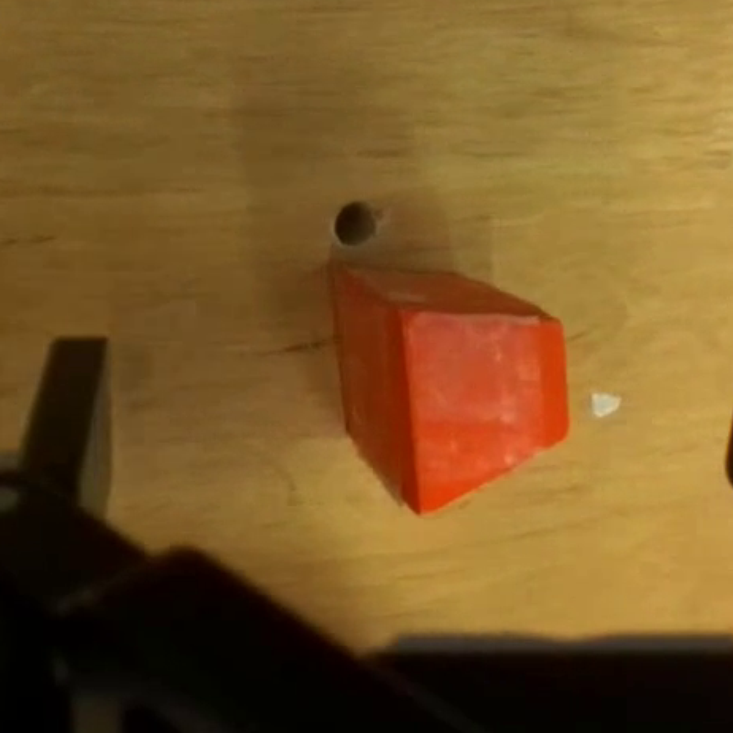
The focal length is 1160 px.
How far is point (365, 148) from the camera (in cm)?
23.8
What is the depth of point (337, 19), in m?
0.23
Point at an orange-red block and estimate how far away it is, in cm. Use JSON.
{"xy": [449, 346], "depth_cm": 20.8}
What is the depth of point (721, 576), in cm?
28.7
